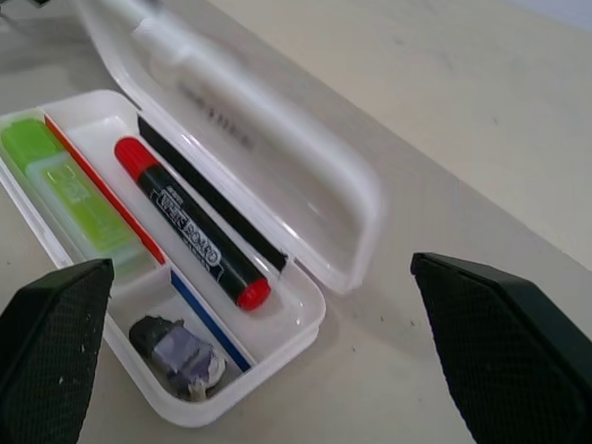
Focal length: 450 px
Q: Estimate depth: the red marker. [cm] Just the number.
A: 20.1
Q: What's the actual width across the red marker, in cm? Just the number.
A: 1.6
